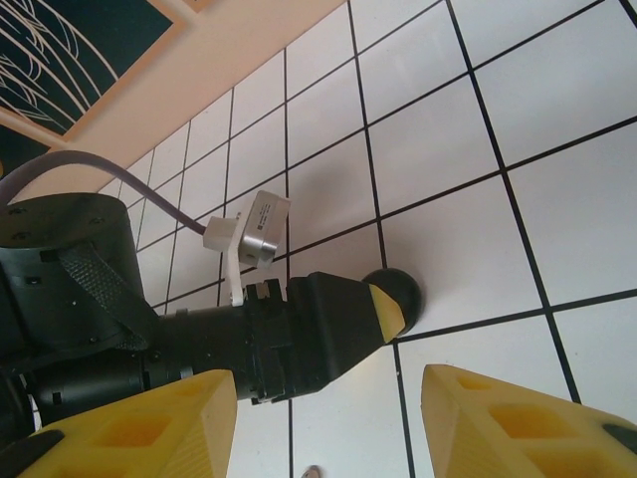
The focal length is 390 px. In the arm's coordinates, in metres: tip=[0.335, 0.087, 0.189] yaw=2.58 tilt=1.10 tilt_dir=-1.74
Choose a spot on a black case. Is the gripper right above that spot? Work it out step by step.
Black case: pixel (400, 289)
Spot straight below the gripper: (520, 425)
Error right in the image ≈ -0.049 m
Error up in the image ≈ 0.086 m
Image right, in the arm's axes = (cos(yaw), sin(yaw)) = (cos(2.58), sin(2.58)) = (-0.846, 0.533)
Image up, in the arm's axes = (-sin(yaw), cos(yaw)) = (-0.533, -0.846)
Move = error right · image right + error up · image up = -0.049 · (-0.846, 0.533) + 0.086 · (-0.533, -0.846) = (-0.004, -0.099) m
New position = tip + move = (0.335, 0.087) + (-0.004, -0.099) = (0.331, -0.012) m
Length of the move = √((-0.004)² + (-0.099)²) = 0.099 m
Lined up (within 0.02 m)? 0.099 ≥ 0.02, so no
